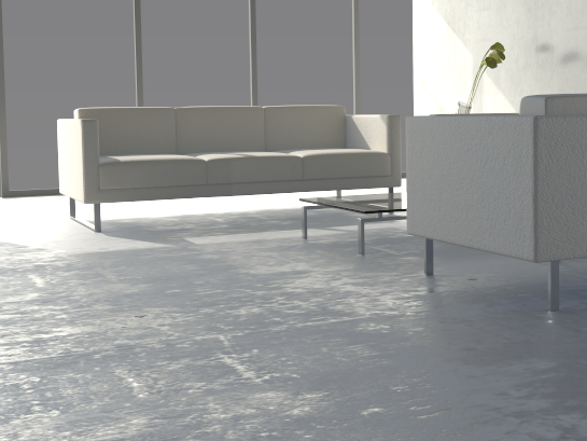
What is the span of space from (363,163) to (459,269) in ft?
6.77

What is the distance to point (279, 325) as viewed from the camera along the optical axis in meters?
2.80

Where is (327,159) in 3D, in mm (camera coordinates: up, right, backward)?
(358, 201, -5563)

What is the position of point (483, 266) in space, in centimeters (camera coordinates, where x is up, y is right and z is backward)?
(-18, 74, -370)

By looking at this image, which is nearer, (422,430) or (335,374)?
(422,430)

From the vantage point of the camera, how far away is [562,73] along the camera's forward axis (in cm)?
573

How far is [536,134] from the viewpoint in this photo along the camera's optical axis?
276cm

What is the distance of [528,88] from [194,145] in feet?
7.10

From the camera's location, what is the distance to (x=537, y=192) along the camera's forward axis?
278cm

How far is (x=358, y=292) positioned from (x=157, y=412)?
4.37 feet

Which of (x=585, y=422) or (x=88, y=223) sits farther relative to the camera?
(x=88, y=223)

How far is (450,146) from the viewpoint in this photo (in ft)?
10.5

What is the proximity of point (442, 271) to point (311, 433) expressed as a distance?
1.87 metres

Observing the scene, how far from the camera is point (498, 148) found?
9.64 ft

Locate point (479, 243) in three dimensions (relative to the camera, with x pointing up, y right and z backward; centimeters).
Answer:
(-7, 60, -307)

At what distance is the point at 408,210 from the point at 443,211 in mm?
248

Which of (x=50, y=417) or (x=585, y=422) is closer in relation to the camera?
(x=585, y=422)

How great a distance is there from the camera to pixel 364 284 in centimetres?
341

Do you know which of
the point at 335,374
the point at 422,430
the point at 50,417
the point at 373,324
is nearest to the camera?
the point at 422,430

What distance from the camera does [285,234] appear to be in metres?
4.85

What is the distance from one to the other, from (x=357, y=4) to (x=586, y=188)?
5777 mm

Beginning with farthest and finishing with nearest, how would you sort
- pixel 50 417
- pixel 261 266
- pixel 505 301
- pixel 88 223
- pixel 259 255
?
pixel 88 223 > pixel 259 255 > pixel 261 266 > pixel 505 301 > pixel 50 417

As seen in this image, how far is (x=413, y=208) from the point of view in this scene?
3.47m
